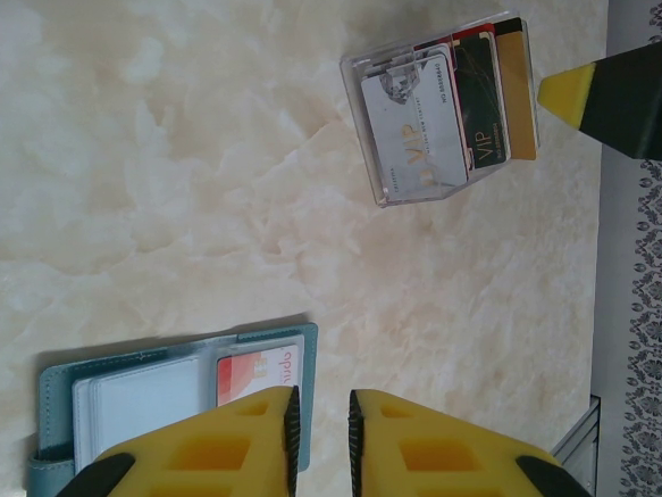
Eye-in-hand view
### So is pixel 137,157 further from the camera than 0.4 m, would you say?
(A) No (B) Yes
A

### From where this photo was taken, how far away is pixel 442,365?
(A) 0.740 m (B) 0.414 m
B

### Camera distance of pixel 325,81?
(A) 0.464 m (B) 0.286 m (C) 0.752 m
B

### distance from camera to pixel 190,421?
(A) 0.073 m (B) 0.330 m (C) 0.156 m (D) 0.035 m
A

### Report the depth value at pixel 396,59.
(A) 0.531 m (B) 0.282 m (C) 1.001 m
B

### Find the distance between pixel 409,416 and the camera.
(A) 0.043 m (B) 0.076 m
B

